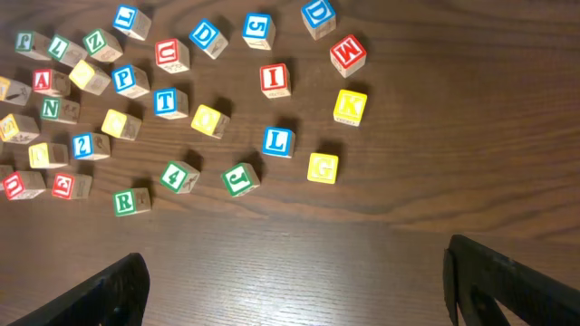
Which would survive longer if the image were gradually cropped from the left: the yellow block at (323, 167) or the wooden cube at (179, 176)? the yellow block
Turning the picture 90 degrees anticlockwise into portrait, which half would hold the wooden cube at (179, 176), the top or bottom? bottom
